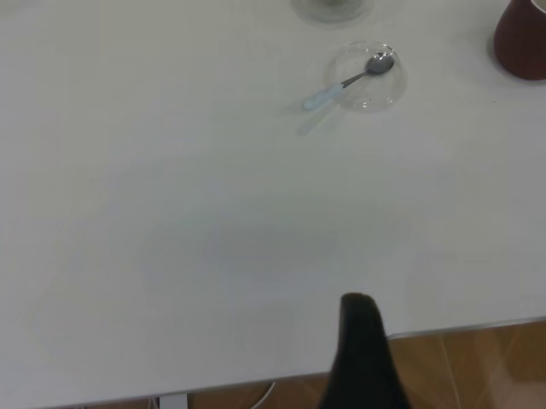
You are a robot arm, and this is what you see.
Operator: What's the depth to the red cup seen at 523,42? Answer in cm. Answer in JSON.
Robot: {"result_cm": 53.9}
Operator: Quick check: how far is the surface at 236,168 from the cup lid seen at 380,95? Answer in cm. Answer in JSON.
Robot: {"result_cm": 17.8}
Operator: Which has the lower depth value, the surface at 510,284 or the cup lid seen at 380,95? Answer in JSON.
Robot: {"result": "surface at 510,284"}
